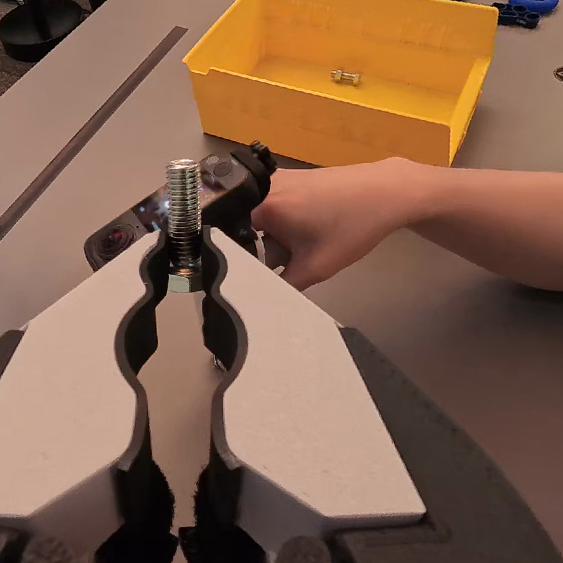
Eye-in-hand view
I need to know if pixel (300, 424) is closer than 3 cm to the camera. No.
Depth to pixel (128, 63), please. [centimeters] Its depth is about 70.1 cm.
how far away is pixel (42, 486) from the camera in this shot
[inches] Estimated at 2.5 in.
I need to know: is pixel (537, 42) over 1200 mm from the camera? No.
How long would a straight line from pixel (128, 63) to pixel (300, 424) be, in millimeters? The distance is about 748 mm.
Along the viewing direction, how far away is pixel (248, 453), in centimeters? I'd estimate 7.2 cm.
